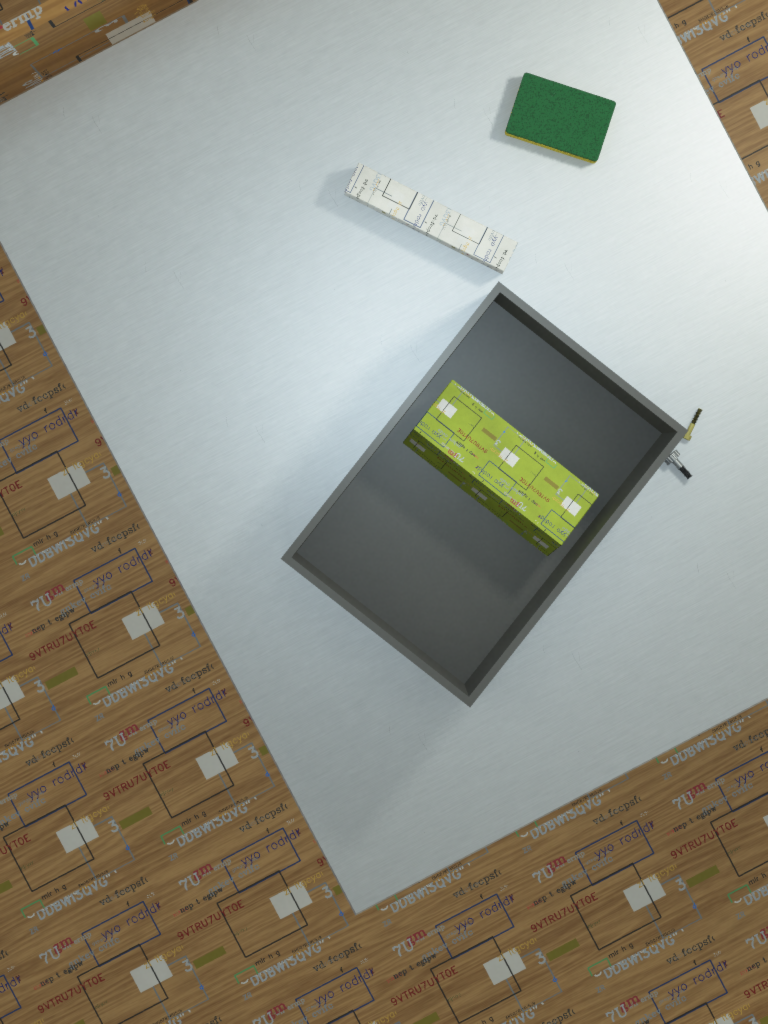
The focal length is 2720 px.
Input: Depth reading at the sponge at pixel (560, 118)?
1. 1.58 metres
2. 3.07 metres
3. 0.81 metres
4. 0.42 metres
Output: 2
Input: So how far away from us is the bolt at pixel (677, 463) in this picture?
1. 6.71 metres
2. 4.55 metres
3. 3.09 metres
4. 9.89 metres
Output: 3
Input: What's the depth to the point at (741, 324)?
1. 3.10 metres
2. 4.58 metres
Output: 1
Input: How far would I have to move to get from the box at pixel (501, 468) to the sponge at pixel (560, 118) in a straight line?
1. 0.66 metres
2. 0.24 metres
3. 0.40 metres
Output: 3
